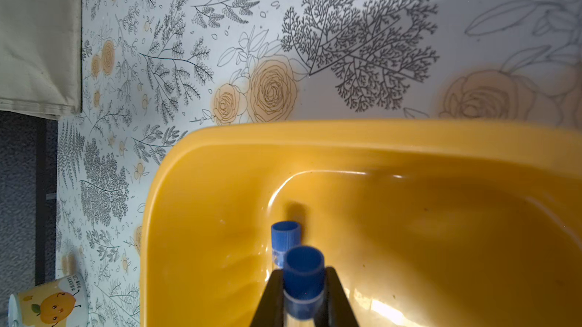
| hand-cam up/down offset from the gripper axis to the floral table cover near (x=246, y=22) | 8.1 cm up |
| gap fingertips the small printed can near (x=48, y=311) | 39.8 cm |
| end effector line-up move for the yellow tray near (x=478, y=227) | 6.5 cm right and 2.1 cm up |
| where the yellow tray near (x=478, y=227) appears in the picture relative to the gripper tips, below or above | above |
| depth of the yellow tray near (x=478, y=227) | 9.0 cm |
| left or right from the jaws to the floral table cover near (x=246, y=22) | left |
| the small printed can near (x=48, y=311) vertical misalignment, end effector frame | 22.0 cm down |
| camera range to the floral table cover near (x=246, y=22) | 16.1 cm |
